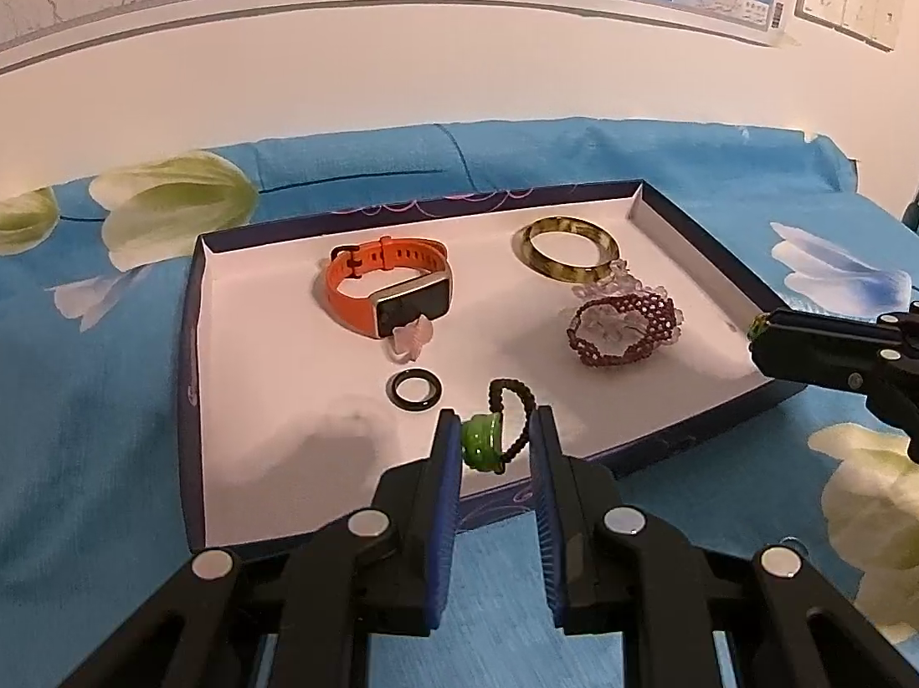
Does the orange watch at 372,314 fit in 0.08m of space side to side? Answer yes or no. Yes
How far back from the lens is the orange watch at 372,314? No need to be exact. About 23cm from the camera.
